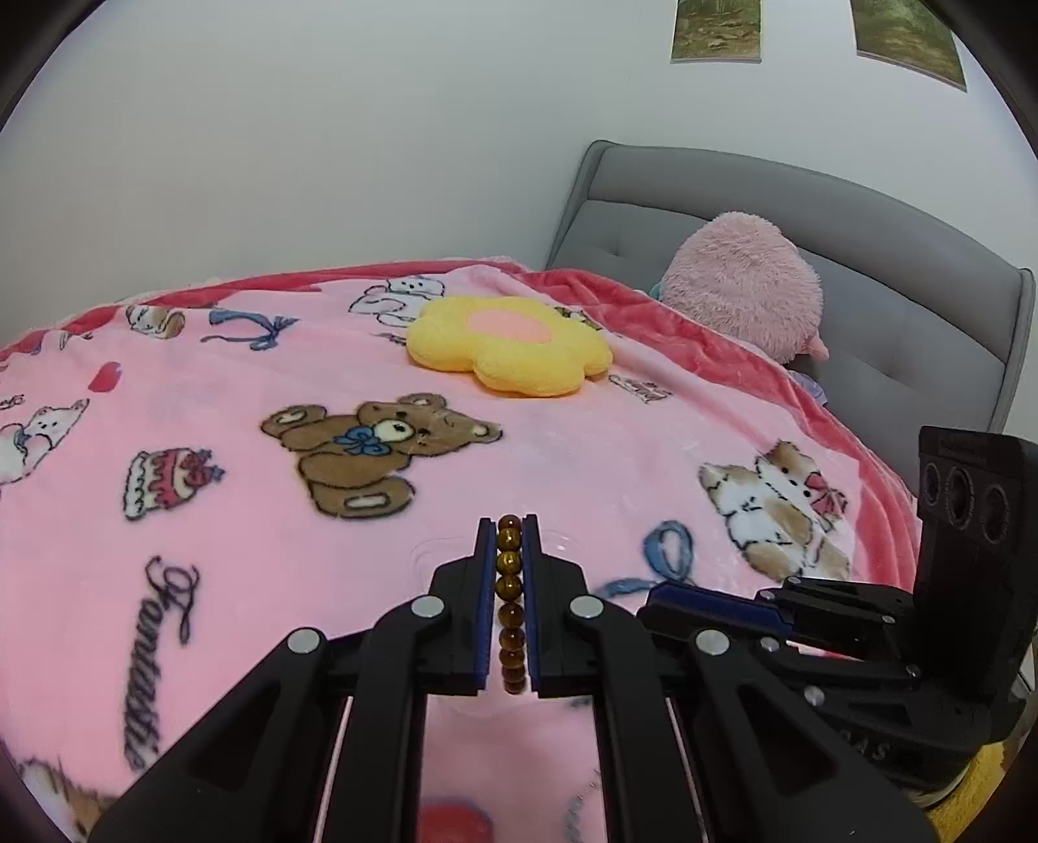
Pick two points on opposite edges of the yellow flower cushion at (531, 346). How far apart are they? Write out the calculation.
Actual size ≈ 31.5 cm
Opposite edges: (409, 328), (611, 359)
Size in the image = √((611 - 409)² + (359 - 328)²) = 204 px
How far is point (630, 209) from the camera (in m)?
1.146
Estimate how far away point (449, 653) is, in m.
0.071
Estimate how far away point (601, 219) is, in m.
1.232
